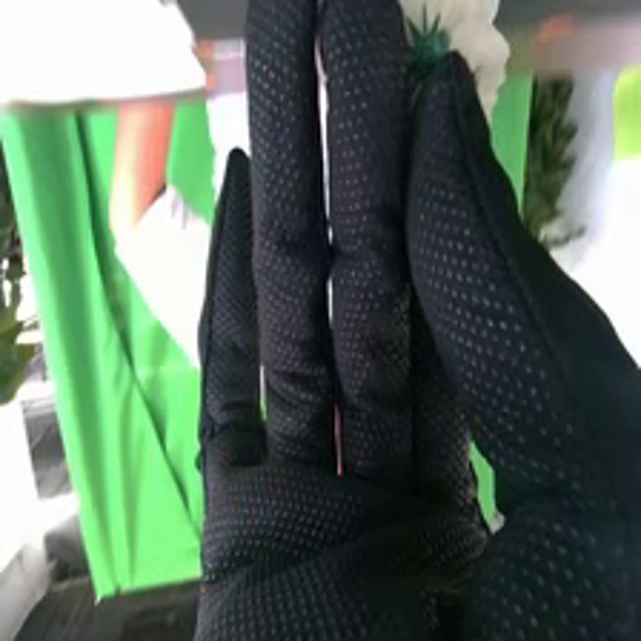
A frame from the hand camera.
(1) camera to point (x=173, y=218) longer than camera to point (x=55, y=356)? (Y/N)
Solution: N.
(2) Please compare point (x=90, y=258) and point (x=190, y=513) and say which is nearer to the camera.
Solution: point (x=90, y=258)
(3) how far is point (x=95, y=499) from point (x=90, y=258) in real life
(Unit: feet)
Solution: 2.0
